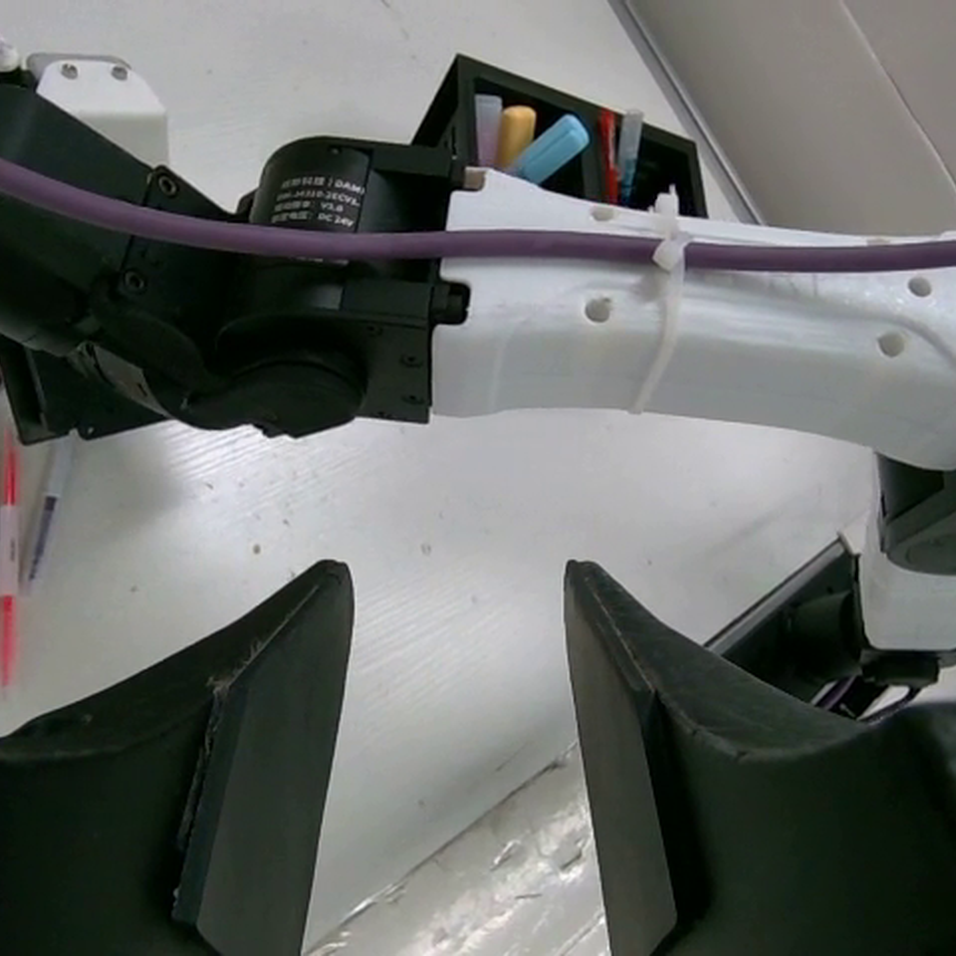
Q: How far does the red pen located at (10,469) sit to either side of the jaws, in cm?
A: 24.7 centimeters left.
Q: Say the depth of the red pen located at (10,469). Give it in cm.
A: 41.2 centimeters.
